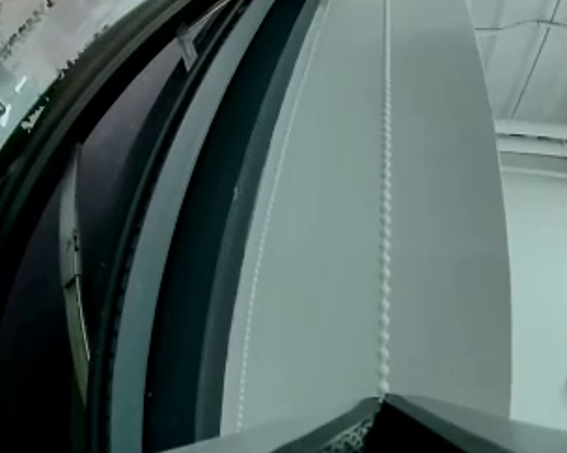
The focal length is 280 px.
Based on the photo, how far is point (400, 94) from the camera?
0.278 metres

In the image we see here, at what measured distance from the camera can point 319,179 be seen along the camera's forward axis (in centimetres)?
26.8

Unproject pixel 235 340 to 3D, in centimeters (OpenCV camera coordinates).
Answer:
(-4.4, 9.5, 23.3)

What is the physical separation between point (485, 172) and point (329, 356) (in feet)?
0.693

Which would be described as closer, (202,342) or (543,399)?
(202,342)

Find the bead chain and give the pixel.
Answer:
[387, 163]

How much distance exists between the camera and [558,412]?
86.4 centimetres

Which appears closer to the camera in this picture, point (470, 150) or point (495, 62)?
point (470, 150)

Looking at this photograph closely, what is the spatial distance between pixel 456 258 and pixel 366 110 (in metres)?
0.182

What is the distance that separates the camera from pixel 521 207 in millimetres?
1402

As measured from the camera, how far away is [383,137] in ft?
0.860

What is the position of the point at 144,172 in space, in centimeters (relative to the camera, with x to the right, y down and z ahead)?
(-11.3, -4.5, 23.3)

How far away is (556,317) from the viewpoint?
107.8cm

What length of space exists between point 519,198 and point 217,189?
77.43 inches

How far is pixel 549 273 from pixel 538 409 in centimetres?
84.9

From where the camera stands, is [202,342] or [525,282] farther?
[525,282]

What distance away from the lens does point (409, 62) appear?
0.294 meters

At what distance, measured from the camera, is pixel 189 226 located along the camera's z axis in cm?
25.5
